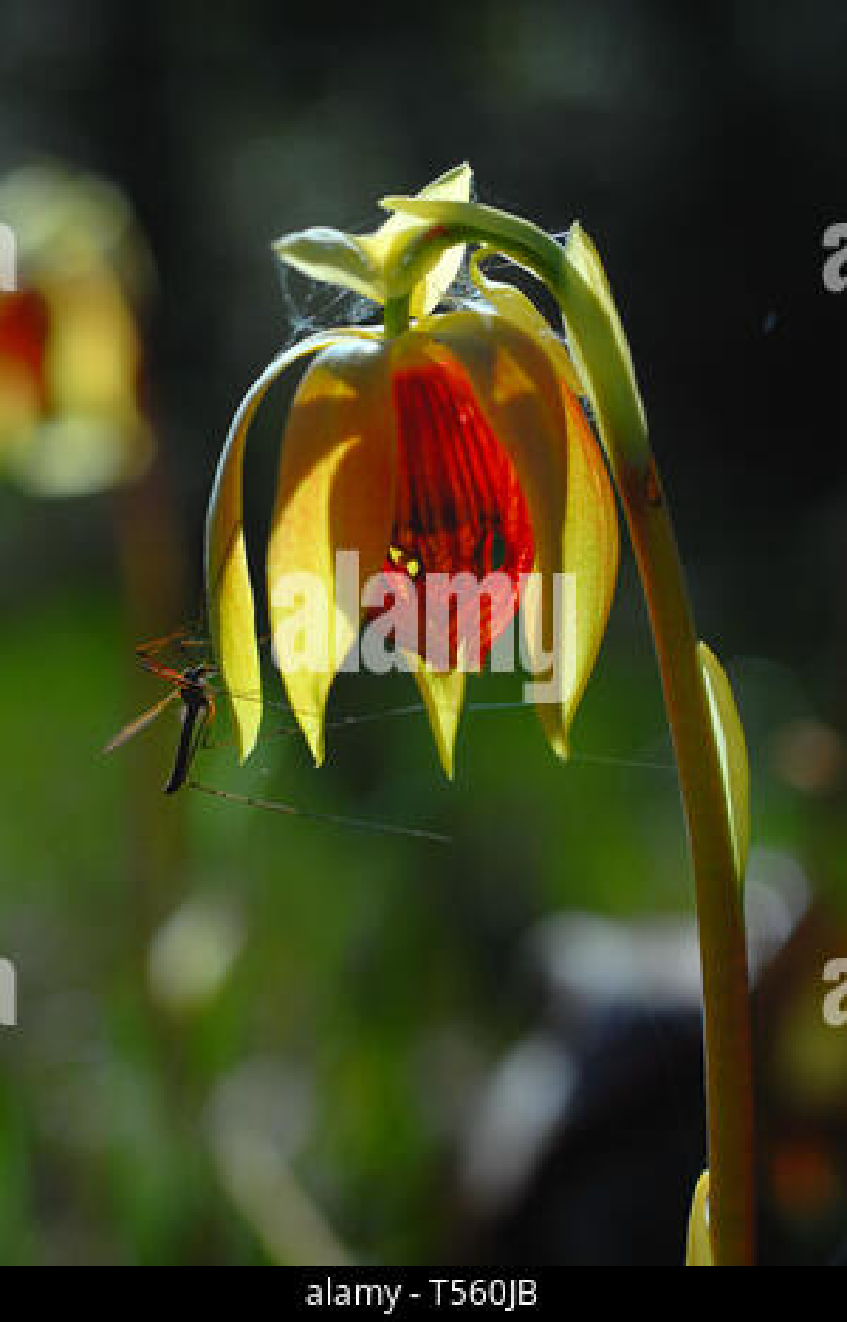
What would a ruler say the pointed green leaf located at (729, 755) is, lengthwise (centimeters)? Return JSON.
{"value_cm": 2.0}

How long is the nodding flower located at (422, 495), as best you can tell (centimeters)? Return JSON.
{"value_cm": 4.9}

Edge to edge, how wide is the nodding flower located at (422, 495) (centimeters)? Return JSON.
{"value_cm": 3.3}

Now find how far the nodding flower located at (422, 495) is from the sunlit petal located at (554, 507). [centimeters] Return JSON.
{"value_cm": 1.7}

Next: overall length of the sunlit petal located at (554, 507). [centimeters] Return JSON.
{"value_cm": 3.6}

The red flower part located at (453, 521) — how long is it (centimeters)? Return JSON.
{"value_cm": 2.7}

